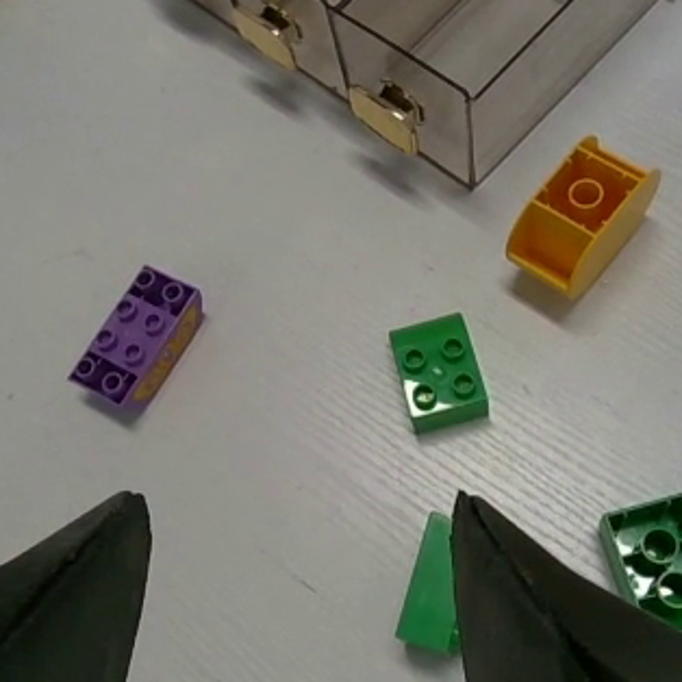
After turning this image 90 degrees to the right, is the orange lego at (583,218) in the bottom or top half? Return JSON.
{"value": "bottom"}
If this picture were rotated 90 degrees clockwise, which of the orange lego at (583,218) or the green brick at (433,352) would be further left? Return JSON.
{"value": "the green brick"}
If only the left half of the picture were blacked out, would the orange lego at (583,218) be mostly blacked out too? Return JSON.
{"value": "no"}
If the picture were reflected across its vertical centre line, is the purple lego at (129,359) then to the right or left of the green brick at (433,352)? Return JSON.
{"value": "right"}
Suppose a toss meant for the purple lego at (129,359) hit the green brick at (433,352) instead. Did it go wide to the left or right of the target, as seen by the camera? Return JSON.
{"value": "right"}
